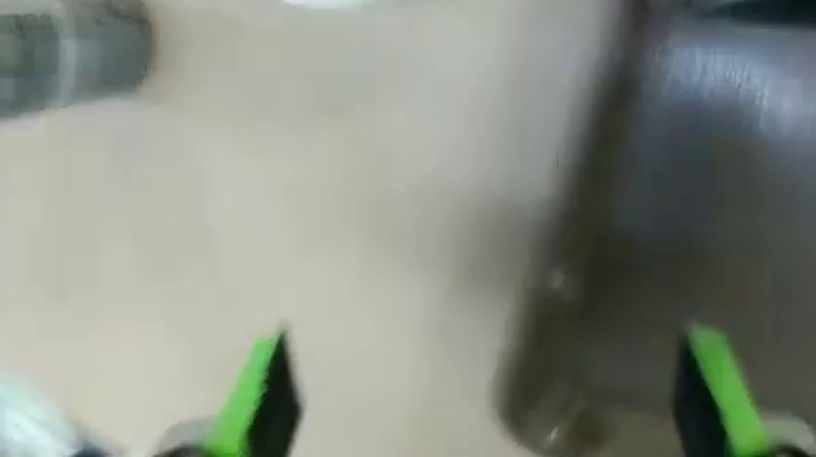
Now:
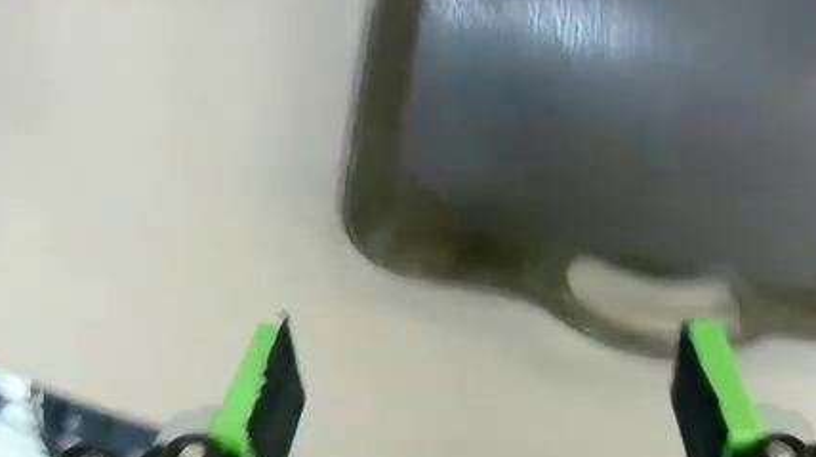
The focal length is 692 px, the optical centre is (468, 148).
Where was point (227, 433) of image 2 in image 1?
on the gripper
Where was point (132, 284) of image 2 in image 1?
hidden
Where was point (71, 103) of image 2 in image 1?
[225, 237]
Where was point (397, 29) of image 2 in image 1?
[577, 221]
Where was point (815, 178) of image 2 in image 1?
out of view
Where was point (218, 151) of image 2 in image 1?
[376, 309]
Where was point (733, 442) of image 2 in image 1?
on the gripper
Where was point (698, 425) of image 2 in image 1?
on the gripper
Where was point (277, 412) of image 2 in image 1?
on the gripper
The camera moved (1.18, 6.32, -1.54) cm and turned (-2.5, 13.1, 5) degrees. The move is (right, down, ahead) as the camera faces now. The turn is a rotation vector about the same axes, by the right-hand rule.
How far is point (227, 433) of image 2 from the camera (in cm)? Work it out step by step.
Match in image 1: it moves with the camera, so can't triangulate
Depth ≈ 9.9 cm
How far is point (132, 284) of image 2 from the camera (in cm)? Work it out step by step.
Match in image 1: hidden, so can't triangulate
Depth ≈ 31.6 cm
